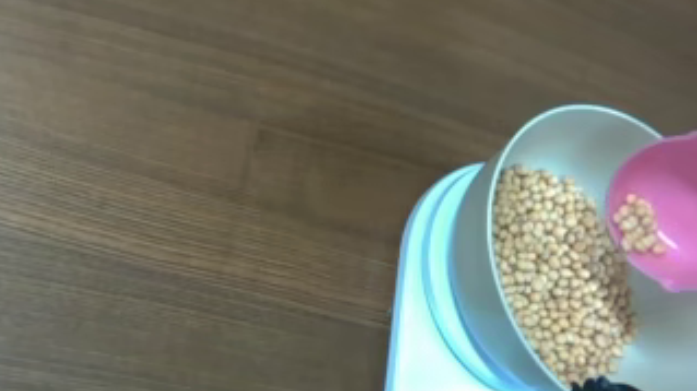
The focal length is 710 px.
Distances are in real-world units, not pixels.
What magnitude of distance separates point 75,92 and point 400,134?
20.9 cm

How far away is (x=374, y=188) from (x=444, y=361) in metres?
0.112

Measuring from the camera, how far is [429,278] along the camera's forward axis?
414mm

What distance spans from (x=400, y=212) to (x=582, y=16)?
0.824ft

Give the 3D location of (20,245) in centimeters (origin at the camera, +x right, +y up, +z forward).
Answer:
(-17.0, -2.6, 35.1)

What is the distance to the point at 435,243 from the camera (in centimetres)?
41.2

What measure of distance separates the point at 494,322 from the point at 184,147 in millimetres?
194

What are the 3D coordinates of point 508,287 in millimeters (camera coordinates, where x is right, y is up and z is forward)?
(85, -49, 399)

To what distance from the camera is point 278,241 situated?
415mm

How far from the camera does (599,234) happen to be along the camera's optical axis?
452 millimetres

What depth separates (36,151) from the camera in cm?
36.7

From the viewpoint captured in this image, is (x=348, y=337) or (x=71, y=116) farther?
(x=348, y=337)

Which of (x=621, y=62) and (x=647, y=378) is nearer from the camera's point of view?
(x=647, y=378)

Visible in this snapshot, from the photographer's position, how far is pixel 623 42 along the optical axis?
1.953 ft

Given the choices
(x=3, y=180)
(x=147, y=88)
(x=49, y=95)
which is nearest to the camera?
(x=3, y=180)

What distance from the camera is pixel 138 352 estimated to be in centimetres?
36.3

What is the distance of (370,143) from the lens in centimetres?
46.2

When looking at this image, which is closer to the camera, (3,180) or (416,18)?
(3,180)

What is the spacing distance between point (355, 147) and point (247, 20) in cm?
10.7

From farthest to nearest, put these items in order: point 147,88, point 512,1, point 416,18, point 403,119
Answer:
point 512,1, point 416,18, point 403,119, point 147,88

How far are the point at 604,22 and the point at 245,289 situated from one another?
14.90 inches

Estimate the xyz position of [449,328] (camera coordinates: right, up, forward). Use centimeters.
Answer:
(5.4, -7.3, 40.5)

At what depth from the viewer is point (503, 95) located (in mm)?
523
